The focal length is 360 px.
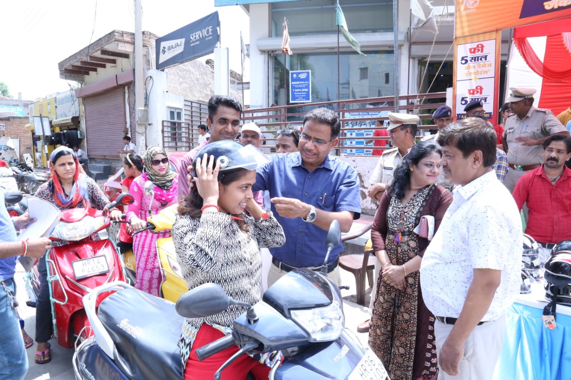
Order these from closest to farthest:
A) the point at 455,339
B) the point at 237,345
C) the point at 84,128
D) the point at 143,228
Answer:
the point at 237,345, the point at 455,339, the point at 143,228, the point at 84,128

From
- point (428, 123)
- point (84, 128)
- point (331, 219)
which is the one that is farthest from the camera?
point (84, 128)

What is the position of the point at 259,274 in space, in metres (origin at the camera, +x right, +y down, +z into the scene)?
(-0.11, 0.36, 1.52)

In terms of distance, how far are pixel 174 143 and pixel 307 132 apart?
13.0 metres

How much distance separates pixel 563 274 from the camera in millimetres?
2105

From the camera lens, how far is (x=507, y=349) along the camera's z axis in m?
2.29

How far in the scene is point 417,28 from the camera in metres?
9.45

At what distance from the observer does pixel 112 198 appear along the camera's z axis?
543 centimetres

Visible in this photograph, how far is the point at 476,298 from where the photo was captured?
1533mm

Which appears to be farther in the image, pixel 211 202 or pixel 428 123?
pixel 428 123

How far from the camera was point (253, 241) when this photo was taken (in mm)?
1556

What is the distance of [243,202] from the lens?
1.51m

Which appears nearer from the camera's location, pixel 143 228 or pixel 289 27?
pixel 143 228

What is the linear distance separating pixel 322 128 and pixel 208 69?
51.9 ft

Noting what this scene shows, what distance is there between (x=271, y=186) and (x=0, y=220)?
1.56m

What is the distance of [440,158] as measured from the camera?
2600 mm

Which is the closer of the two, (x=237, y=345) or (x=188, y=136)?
(x=237, y=345)

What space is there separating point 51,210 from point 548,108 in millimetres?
7276

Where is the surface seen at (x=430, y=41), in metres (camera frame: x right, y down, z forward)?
(4.28, -4.40, 10.66)

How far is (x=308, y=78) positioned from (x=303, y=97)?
607 mm

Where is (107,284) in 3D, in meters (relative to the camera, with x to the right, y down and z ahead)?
(-1.10, 0.59, 2.23)

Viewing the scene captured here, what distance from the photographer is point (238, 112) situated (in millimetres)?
2639

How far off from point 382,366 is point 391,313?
1.25 m
